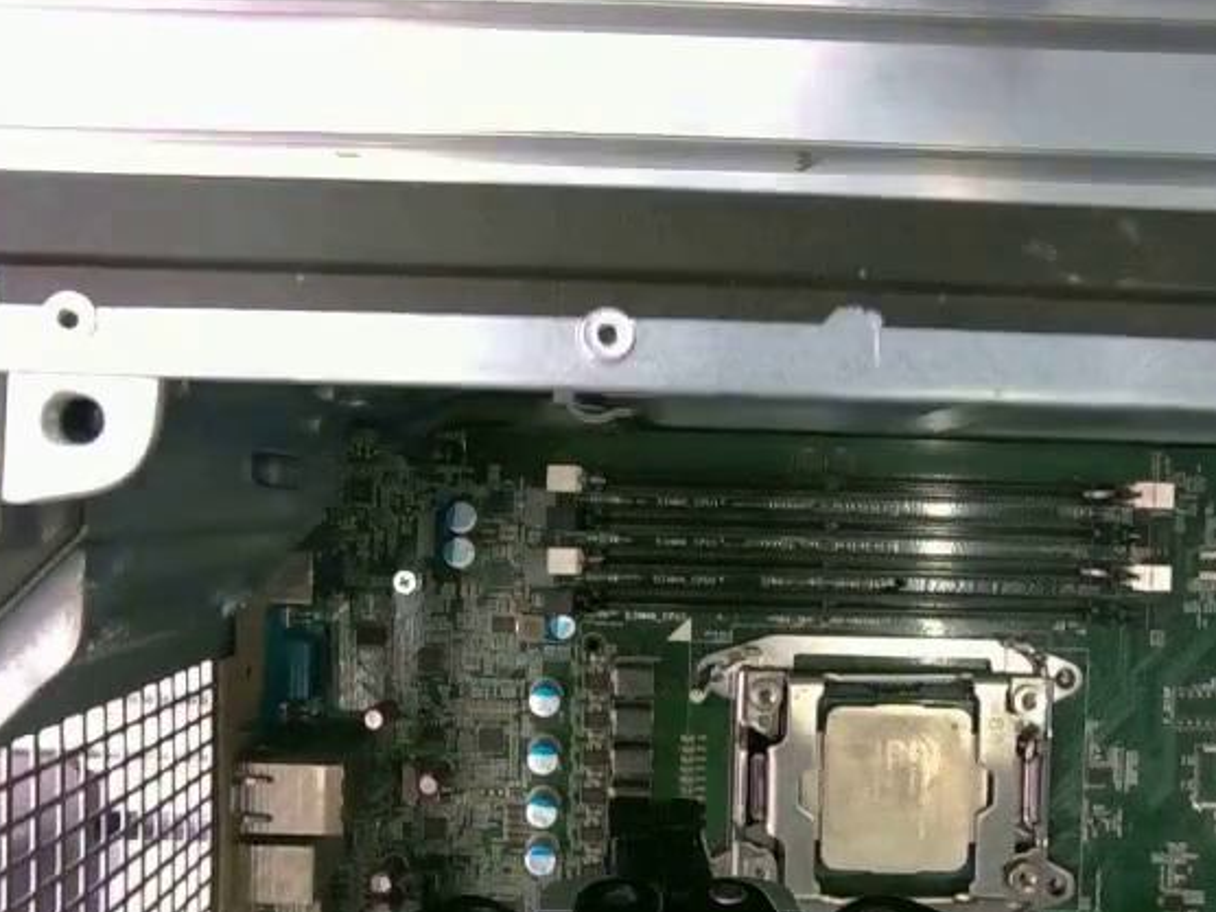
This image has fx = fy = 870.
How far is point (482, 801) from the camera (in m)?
0.229
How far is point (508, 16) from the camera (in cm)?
25.3
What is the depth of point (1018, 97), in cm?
25.8
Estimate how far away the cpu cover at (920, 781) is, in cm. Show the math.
Real size ~ 8.4 cm
Endpoints: (726, 775), (1047, 785)
Size in the image = sqrt((1047 - 726)**2 + (785 - 775)**2) = 321 px
Distance = focal length * real size / size in the image = 870 * 8.4 / 321 = 22.8 cm
